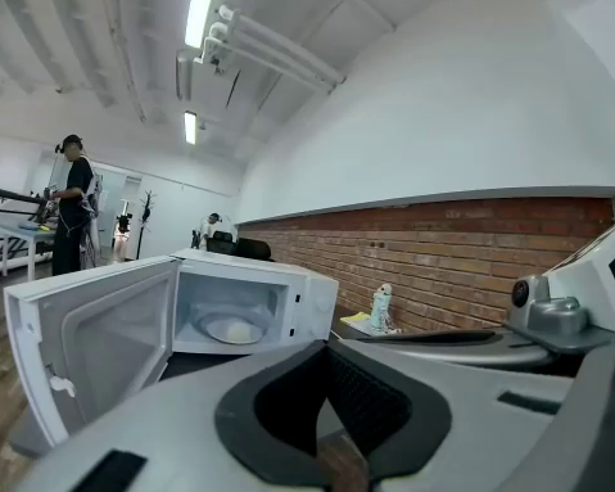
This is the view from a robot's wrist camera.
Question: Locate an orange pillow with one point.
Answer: There isn't an orange pillow in this view.

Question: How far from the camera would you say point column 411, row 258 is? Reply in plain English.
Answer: The distance from the camera to point column 411, row 258 is 932 millimeters.

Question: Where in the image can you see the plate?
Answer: column 231, row 329

